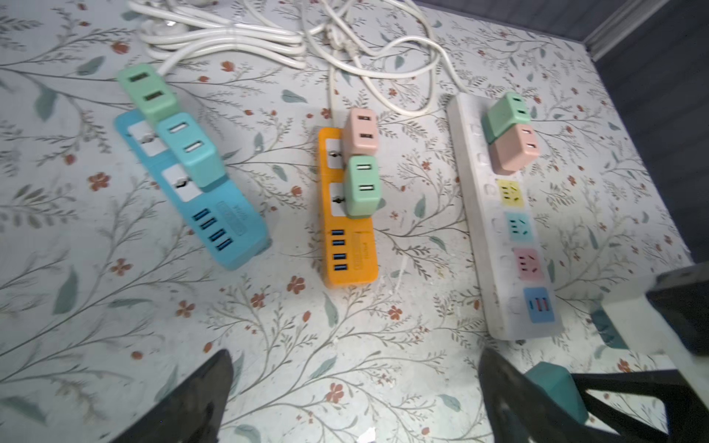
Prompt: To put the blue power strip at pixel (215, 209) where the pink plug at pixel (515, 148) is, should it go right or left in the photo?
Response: right

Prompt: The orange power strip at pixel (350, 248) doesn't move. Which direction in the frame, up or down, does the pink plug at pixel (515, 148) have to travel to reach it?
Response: down

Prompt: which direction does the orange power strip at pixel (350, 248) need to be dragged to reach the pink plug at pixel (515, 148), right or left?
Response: right

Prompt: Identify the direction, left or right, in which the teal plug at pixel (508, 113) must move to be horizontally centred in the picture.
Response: left

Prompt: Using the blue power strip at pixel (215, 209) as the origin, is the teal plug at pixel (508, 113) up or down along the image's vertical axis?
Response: up

